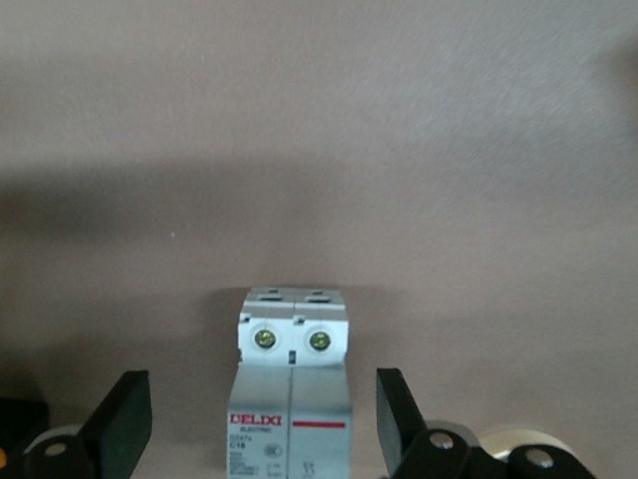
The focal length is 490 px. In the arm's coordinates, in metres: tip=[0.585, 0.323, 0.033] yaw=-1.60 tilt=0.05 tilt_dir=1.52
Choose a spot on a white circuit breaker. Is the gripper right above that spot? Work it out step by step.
White circuit breaker: pixel (289, 409)
Where the gripper would land: (262, 386)
Offset right in the picture: about 0.011 m
Offset up in the picture: about 0.005 m (measured in the arm's xy plane; from this camera angle, the point appears below the landing spot)
Picture right, in the arm's axes = (cos(yaw), sin(yaw)) = (cos(-1.60), sin(-1.60)) = (-0.029, -1.000)
Picture up, in the arm's axes = (-sin(yaw), cos(yaw)) = (1.000, -0.029)
Move = offset right * picture right + offset up * picture up = 0.011 * (-0.029, -1.000) + 0.005 * (1.000, -0.029) = (0.005, -0.011) m
Target = tip + move = (0.585, 0.323) + (0.005, -0.011) = (0.590, 0.312) m
Length of the move = sqrt(0.005^2 + (-0.011)^2) = 0.012 m
Lined up (within 0.02 m)? 0.012 < 0.02, so yes
